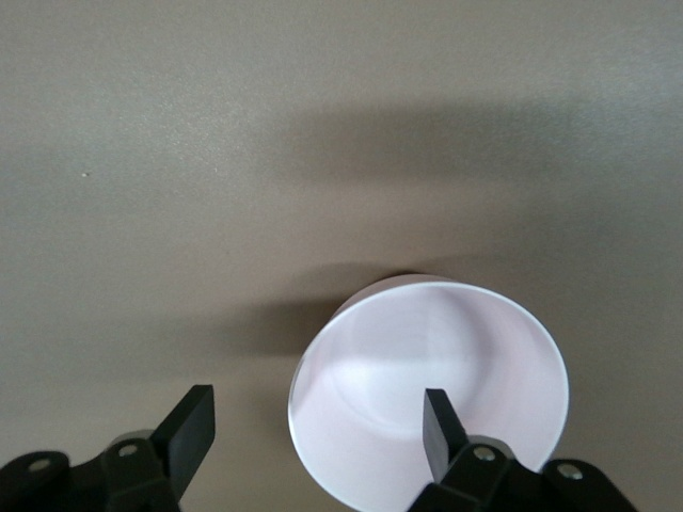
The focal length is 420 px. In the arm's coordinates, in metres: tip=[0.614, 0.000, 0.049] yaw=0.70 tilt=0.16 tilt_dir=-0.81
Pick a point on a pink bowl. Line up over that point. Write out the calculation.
Pink bowl: pixel (427, 373)
Going straight down, the gripper lands at: (322, 368)
Offset right in the picture ~ 0.054 m
Offset up in the picture ~ -0.009 m
Picture right, in the arm's axes = (cos(yaw), sin(yaw)) = (cos(0.70), sin(0.70)) = (0.765, 0.644)
Picture up, in the arm's axes = (-sin(yaw), cos(yaw)) = (-0.644, 0.765)
Move = offset right * picture right + offset up * picture up = 0.054 * (0.765, 0.644) + (-0.009) * (-0.644, 0.765) = (0.047, 0.028) m
New position = tip + move = (0.614, 0.000) + (0.047, 0.028) = (0.661, 0.028) m
Distance to move = sqrt(0.047**2 + 0.028**2) = 0.055 m
Lined up before moving (within 0.02 m)? 0.055 >= 0.02, so no
